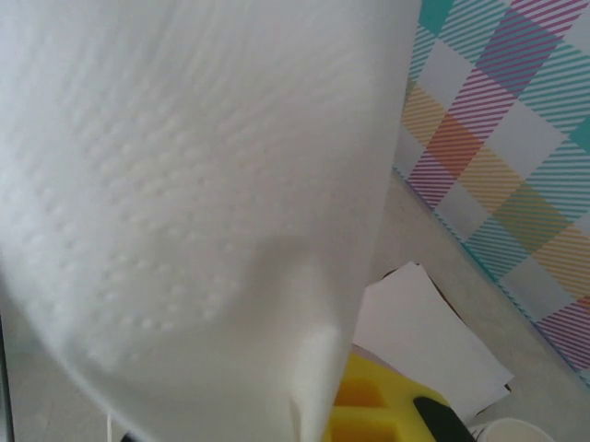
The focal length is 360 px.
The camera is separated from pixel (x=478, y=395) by 451 mm.
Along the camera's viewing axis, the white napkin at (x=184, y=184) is 49 mm out.
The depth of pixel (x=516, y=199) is 571 mm.
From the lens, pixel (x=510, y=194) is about 578 mm away.
